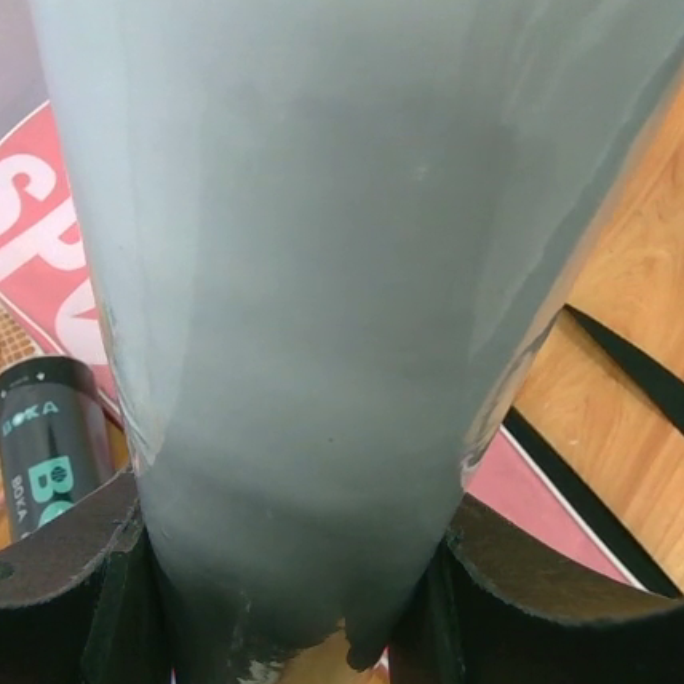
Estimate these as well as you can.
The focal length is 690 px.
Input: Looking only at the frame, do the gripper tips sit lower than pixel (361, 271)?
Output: Yes.
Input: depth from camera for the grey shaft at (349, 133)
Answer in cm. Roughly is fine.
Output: 5 cm from the camera.
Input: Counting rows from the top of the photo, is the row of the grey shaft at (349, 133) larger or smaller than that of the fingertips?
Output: The row number is smaller for the grey shaft at (349, 133).
